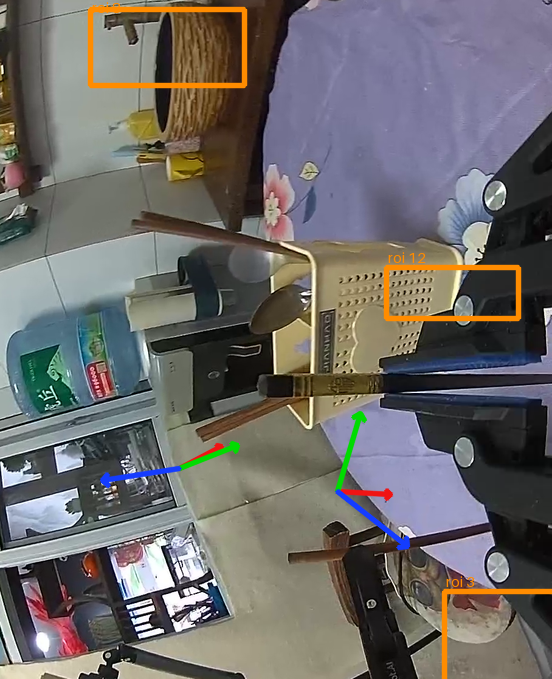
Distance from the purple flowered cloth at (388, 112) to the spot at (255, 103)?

45.4 centimeters

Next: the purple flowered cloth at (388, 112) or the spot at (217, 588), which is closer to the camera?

The purple flowered cloth at (388, 112)

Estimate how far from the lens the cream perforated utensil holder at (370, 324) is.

27.6 centimeters

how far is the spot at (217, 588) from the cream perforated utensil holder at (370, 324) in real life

100.9 centimeters

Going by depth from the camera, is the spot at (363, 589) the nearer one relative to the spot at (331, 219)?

Yes

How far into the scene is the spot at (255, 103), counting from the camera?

66.6 centimeters

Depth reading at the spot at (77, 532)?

89.1 centimeters

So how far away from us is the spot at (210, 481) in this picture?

104.1 centimeters

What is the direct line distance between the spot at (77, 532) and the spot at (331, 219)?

106.6 centimeters

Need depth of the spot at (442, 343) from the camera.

8.8 centimeters

